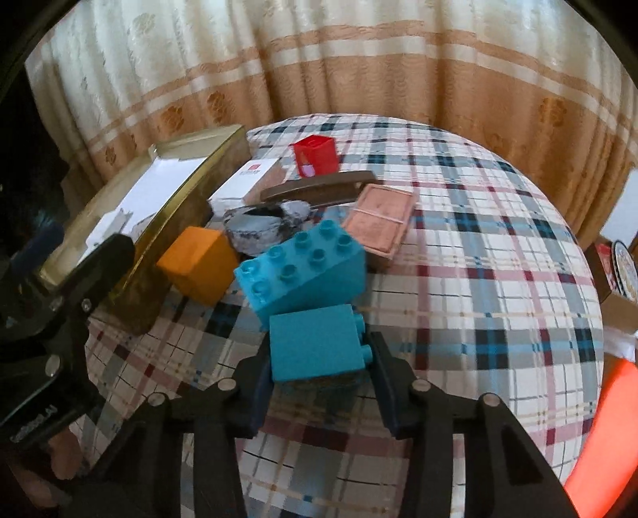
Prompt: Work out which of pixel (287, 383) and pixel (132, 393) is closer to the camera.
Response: Pixel (287, 383).

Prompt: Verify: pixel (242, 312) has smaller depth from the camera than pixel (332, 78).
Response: Yes.

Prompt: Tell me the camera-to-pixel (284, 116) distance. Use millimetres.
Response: 443 mm.

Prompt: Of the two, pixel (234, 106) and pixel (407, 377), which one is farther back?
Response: Pixel (234, 106).

